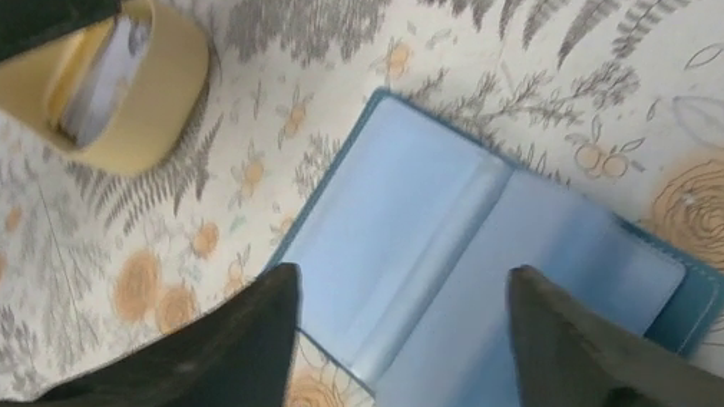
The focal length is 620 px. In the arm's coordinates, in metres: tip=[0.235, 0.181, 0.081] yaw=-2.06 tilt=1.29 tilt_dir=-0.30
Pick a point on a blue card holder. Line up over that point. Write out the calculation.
Blue card holder: at (427, 217)
Going straight down, the gripper lands at: (533, 324)
Error right in the image ≈ -0.032 m
Error up in the image ≈ 0.041 m
Image right, in the arm's axes = (cos(yaw), sin(yaw)) = (cos(-2.06), sin(-2.06)) = (-0.470, -0.883)
Image up, in the arm's axes = (-sin(yaw), cos(yaw)) = (0.883, -0.470)
Move = error right × image right + error up × image up = -0.032 × (-0.470, -0.883) + 0.041 × (0.883, -0.470) = (0.051, 0.009) m
Target = tip + move = (0.235, 0.181) + (0.051, 0.009) = (0.286, 0.190) m
Distance to move = √(0.051² + 0.009²) = 0.052 m
Lined up already (within 0.02 m)? 0.052 ≥ 0.02, so no
